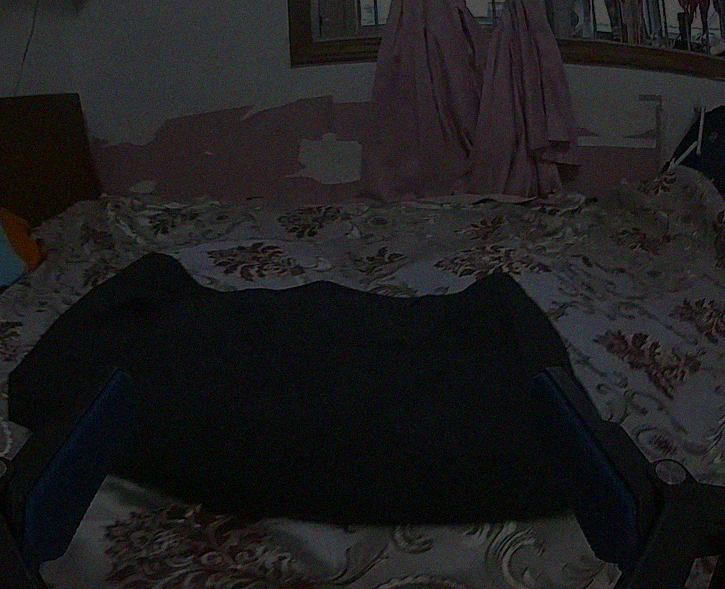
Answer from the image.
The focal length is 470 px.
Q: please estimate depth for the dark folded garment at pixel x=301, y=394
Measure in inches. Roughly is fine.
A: 14 inches
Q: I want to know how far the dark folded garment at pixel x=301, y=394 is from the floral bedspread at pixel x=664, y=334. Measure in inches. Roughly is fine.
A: 24 inches
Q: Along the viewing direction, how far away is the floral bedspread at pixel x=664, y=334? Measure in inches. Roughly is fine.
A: 25 inches
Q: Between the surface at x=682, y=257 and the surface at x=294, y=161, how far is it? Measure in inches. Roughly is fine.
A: 48 inches
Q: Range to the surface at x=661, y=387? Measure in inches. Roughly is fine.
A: 20 inches
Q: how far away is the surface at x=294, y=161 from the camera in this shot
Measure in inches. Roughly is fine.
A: 60 inches
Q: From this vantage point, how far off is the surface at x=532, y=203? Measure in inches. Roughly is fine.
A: 50 inches
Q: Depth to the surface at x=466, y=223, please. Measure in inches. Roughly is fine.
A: 46 inches
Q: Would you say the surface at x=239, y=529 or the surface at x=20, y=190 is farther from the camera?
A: the surface at x=20, y=190
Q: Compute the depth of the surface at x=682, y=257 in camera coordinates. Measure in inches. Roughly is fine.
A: 37 inches
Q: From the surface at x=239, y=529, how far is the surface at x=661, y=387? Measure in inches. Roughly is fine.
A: 21 inches
